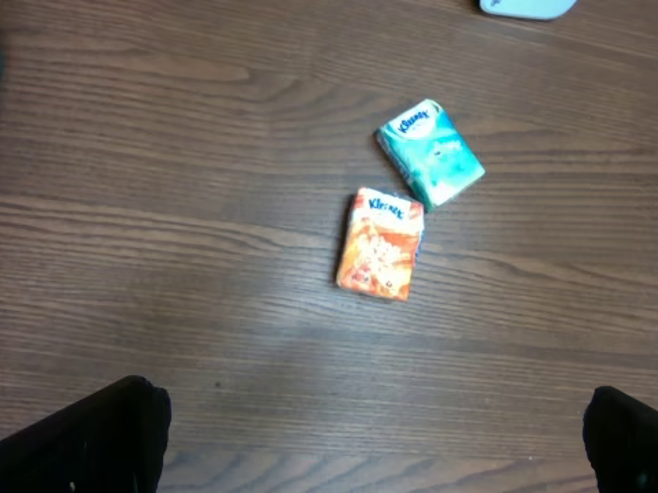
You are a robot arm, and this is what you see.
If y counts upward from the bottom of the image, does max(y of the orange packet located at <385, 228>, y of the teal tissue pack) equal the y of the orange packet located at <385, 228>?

no

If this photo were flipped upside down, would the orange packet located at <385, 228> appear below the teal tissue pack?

no

